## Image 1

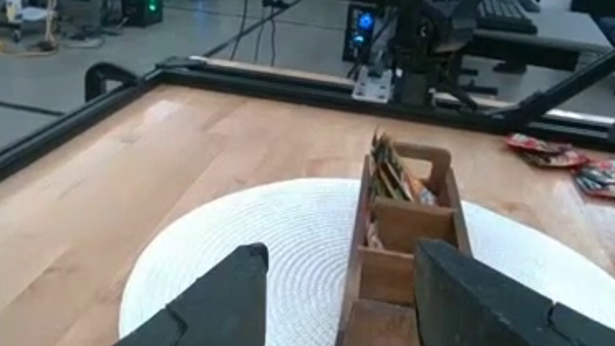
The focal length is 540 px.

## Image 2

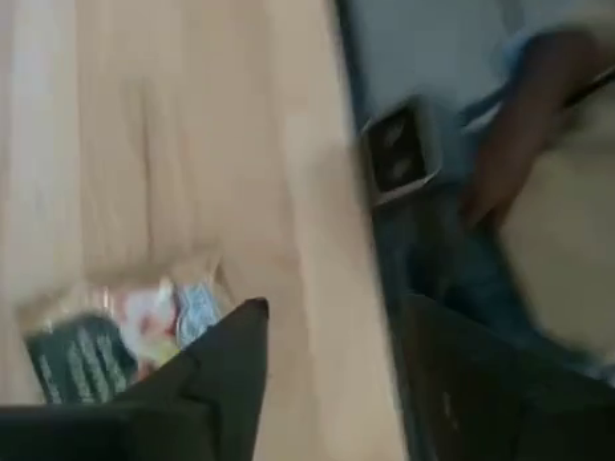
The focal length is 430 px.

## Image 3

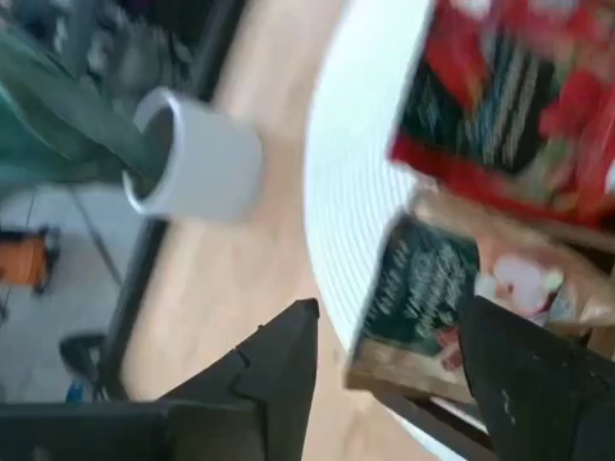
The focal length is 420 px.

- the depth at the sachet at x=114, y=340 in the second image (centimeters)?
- The sachet at x=114, y=340 in the second image sits about 16.7 centimeters away.
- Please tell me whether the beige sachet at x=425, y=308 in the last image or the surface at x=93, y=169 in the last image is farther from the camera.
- It's the surface at x=93, y=169 in the last image.
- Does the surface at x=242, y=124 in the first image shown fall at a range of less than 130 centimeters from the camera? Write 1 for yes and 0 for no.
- 1
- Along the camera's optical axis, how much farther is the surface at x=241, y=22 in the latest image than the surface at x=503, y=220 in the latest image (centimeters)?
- 25.4 centimeters more distance.
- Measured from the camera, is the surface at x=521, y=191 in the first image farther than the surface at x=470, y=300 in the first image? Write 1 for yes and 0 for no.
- 1
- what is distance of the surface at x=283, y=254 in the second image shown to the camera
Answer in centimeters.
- About 21.8 centimeters.
